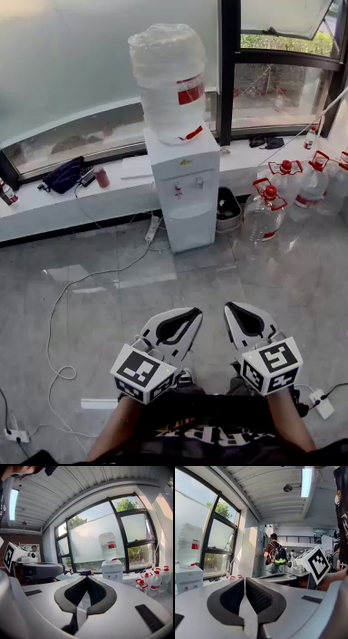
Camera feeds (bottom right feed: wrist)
(1) Need the closer of the dispenser at 189,578 and point 195,496 to the camera.
Solution: The dispenser at 189,578.
(2) distance camera point 242,571
Solution: 166 cm.
(3) Give an estimate of the distance between the dispenser at 189,578 and point 213,505.
Solution: 149 cm.
(4) Report the depth value at point 228,524.
Solution: 145 cm.
(5) What's nearer the camera in this picture, point 193,587 or point 266,520?
Solution: Point 193,587.
(6) What is the depth value of point 213,505?
Solution: 91 cm.
(7) Has point 252,546 got more than 80 cm of space between it and the camera?
Solution: Yes.
(8) Distance, point 252,546 to point 266,520?
Solution: 185 cm.
